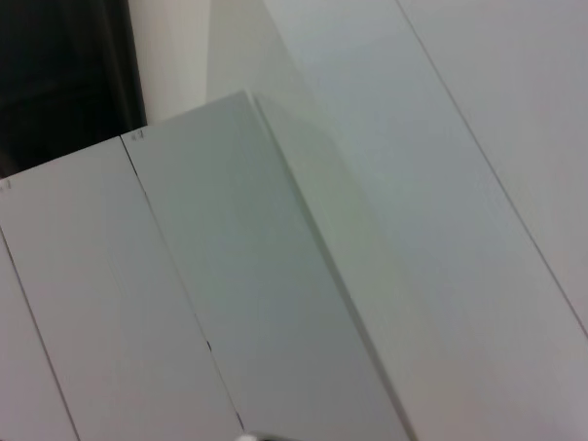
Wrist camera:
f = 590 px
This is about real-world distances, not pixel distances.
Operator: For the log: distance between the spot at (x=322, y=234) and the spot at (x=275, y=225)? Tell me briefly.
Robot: About 0.13 m.
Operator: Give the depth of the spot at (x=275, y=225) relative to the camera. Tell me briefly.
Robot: Its depth is about 1.58 m.
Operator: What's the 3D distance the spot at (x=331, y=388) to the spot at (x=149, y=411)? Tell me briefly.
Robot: About 0.46 m, straight-line.
